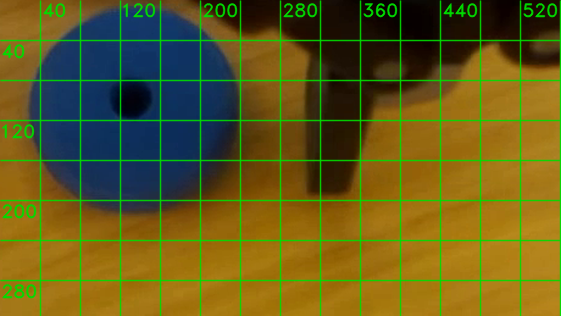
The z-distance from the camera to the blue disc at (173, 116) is 161 millimetres.
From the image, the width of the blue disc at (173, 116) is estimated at 38 millimetres.
